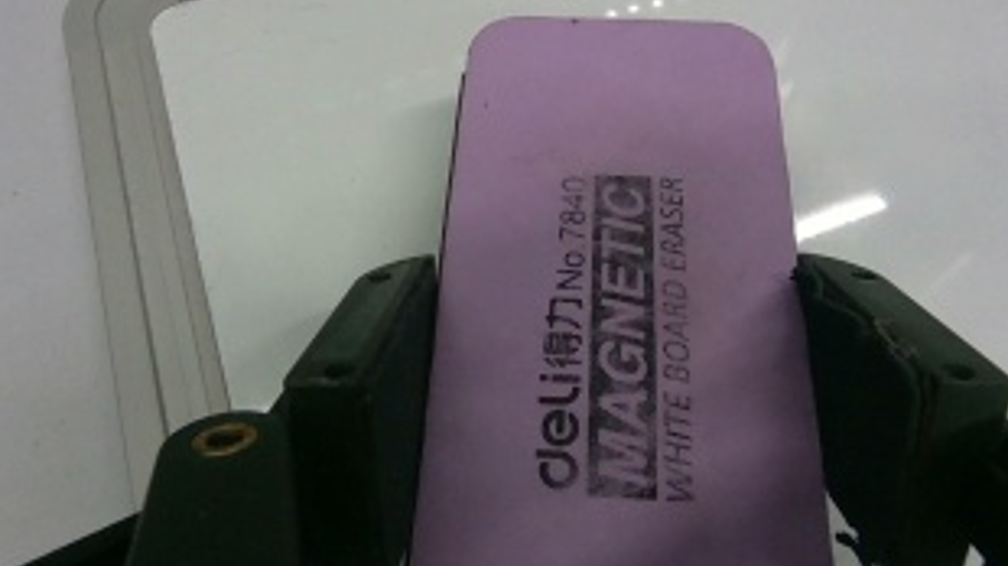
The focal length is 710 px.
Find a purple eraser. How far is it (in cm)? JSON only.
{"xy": [619, 538], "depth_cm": 7.6}
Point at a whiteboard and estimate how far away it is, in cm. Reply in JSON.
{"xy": [964, 17], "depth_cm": 15.4}
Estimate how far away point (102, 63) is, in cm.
15.1
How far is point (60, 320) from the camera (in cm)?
13.7
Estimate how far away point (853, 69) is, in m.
0.149
